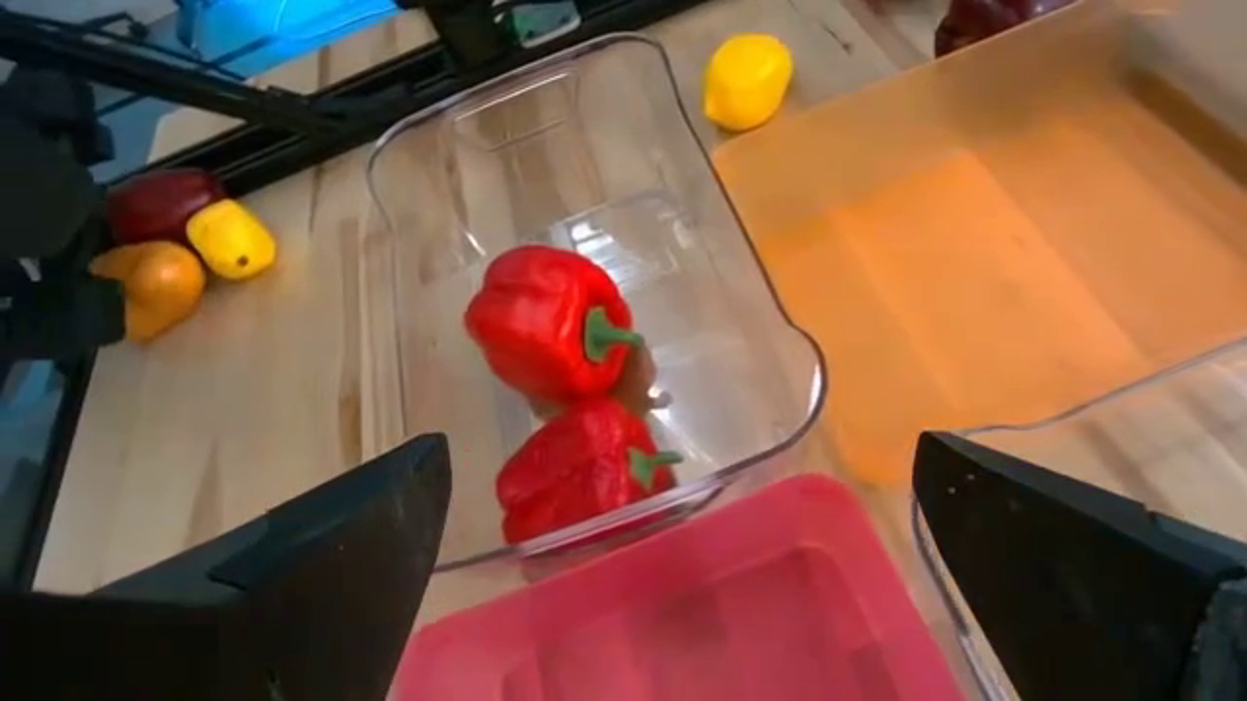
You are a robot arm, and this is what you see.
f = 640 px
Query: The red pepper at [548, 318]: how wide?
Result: Approximately 8.1 cm
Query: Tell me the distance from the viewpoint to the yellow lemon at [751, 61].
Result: Approximately 39.9 cm
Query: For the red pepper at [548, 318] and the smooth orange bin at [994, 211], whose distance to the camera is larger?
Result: The smooth orange bin
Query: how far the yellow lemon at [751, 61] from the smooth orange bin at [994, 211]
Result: Approximately 17.2 cm
